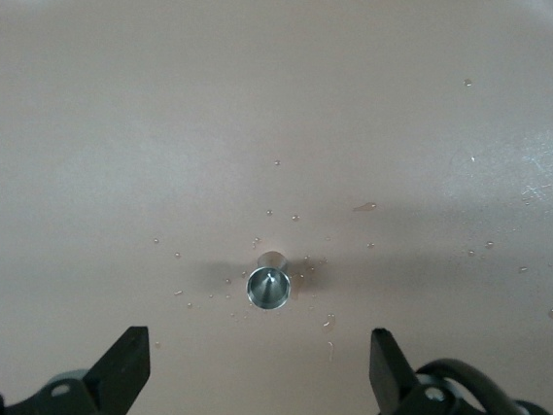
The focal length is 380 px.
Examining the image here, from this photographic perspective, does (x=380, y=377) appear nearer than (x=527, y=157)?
Yes

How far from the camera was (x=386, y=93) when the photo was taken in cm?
51.1

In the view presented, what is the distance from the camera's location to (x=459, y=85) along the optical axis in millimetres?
508

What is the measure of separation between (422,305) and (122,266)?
1.391ft

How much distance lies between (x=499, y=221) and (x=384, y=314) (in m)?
0.206

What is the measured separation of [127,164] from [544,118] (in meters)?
0.579

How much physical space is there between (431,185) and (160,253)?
0.387m

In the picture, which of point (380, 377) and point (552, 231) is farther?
point (552, 231)

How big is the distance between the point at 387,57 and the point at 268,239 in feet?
0.975

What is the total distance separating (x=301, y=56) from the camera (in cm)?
51.0

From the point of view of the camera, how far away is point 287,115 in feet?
1.689

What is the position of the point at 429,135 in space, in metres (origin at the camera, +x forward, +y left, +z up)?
(0.512, -0.210, 0.099)

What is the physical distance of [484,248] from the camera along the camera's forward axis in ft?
1.702

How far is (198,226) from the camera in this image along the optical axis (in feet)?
1.723

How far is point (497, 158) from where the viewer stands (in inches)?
20.16

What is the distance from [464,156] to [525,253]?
0.162 metres

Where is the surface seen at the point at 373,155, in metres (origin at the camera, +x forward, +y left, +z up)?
(0.515, -0.134, 0.071)

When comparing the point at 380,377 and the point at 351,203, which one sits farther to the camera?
the point at 351,203

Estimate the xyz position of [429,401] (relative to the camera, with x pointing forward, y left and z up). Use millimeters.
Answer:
(100, -41, -52)

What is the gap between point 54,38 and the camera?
51.5 cm

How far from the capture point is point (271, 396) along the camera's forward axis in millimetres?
536
